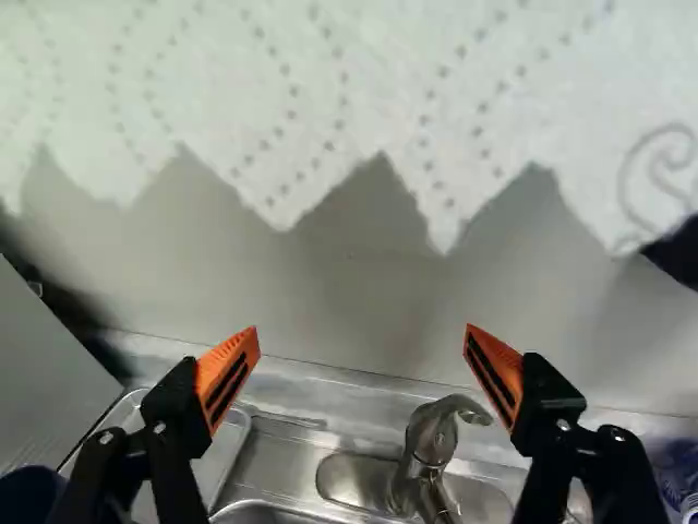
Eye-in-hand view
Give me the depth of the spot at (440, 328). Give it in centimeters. Around 30.9 cm
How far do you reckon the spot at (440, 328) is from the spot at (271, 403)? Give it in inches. Around 12.2 in
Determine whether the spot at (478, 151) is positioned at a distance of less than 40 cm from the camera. Yes
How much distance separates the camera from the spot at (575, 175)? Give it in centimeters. Around 19.1 cm
